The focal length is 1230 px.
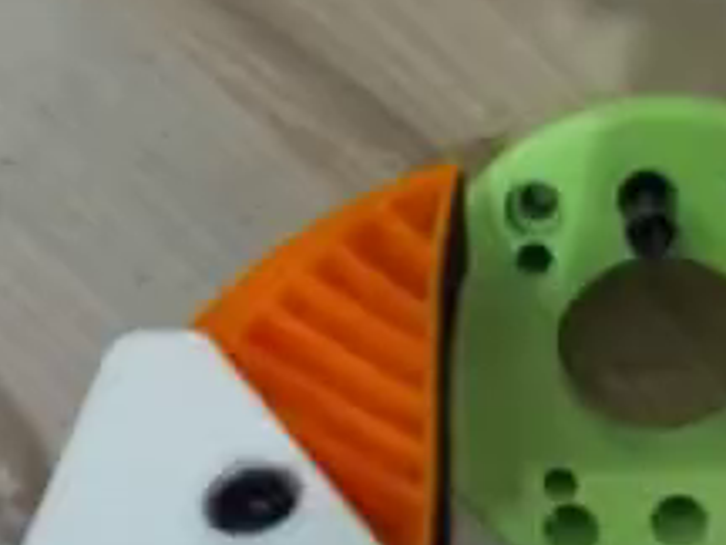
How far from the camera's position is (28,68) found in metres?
0.238

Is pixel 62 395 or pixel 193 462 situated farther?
pixel 62 395

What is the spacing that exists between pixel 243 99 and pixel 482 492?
0.083 m

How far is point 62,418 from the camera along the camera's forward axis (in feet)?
0.833

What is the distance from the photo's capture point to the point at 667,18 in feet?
0.693

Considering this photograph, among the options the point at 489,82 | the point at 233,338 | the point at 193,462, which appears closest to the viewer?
the point at 193,462

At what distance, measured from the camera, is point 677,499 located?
22.3 cm

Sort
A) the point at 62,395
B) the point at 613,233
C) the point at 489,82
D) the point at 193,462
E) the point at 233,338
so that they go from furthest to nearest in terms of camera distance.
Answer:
the point at 62,395
the point at 489,82
the point at 613,233
the point at 233,338
the point at 193,462

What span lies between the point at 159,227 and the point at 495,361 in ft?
0.238

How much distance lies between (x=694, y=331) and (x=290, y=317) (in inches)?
3.31

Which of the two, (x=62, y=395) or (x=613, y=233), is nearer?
(x=613, y=233)

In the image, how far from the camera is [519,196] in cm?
20.2

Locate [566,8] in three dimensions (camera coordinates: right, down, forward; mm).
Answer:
(36, -47, 215)

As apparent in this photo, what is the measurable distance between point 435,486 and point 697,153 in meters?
0.073

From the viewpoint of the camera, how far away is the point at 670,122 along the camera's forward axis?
0.193 meters

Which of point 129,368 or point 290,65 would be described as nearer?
point 129,368

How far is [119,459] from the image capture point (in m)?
0.153

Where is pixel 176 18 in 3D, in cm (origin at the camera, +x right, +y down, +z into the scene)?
(-3.3, -4.6, 23.0)

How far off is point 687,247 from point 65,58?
11.9 cm

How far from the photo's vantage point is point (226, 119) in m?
0.233

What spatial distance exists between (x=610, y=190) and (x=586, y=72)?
0.030 metres

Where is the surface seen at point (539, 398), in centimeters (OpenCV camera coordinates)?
(3.0, 2.2, 21.1)

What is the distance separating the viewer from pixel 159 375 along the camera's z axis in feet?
0.542
